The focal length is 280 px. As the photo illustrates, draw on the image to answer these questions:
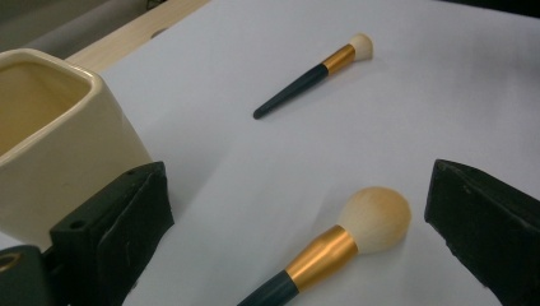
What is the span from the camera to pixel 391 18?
0.394 metres

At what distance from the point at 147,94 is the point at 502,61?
0.416 m

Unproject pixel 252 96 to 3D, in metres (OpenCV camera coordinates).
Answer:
(-0.019, -0.061, 0.296)

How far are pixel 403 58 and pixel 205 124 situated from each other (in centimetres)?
25.1

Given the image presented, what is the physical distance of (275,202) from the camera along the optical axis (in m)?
0.220

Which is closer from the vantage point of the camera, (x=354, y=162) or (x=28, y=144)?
(x=28, y=144)

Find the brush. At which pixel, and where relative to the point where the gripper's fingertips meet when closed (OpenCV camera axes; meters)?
[357, 232], offset (0.045, 0.043, 0.060)

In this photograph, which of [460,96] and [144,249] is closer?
[144,249]

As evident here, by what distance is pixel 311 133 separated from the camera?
0.264 meters

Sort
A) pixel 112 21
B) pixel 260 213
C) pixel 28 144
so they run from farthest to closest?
pixel 112 21
pixel 260 213
pixel 28 144

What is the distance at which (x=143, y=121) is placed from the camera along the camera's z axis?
275mm

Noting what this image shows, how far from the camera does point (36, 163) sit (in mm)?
122

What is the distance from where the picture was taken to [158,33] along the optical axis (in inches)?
16.16

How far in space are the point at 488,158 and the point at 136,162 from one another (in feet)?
0.944

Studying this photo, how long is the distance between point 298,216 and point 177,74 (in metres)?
0.220

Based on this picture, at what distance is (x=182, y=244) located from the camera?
200 mm

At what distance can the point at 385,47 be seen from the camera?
1.149ft

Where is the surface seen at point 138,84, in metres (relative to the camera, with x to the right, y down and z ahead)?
(-0.149, -0.077, 0.311)
